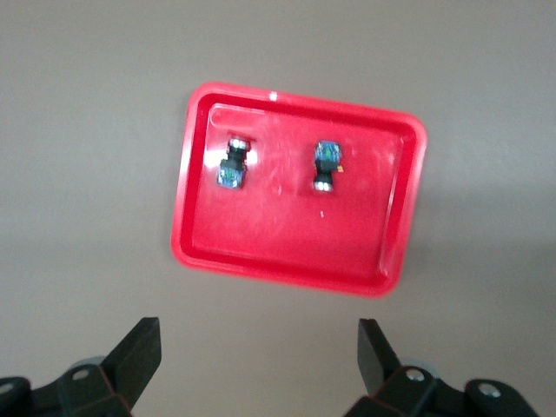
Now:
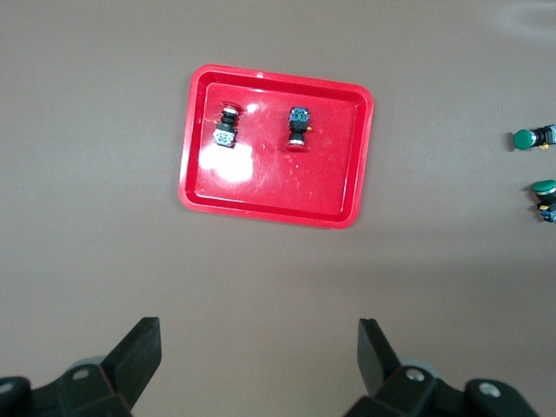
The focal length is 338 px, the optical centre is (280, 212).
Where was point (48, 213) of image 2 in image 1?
[11, 262]
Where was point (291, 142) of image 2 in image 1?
[316, 184]
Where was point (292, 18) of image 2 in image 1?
[322, 22]
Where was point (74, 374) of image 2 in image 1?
on the gripper
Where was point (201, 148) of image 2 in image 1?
[201, 189]
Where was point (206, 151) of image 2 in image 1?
[206, 193]
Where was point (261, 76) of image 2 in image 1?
[279, 98]
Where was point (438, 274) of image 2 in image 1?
[497, 356]
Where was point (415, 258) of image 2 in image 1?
[469, 334]
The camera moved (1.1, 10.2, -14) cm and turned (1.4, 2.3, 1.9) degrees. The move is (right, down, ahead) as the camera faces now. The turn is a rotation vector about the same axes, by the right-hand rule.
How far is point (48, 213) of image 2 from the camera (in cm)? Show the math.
Same point in image 1: (11, 262)
Lens distortion: small
With the camera's turn undone = (11, 262) rotated by (-1.4, -2.3, -1.9) degrees = (-11, 282)
Parallax in y = 282 − 213 = 69 px
Pixels from centre = 282 − 212 = 70 px
Depth = (focal length × move down − pixels from centre × move ahead) / parallax = (338 × 10.2 − 70 × (-14)) / 69 = (3447.6 − (-980)) / 69 = 4427.6 / 69 = 64.2 cm
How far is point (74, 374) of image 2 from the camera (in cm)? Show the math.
Same point in image 1: it moves with the camera, so can't triangulate
Depth by eye ≈ 10.3 cm
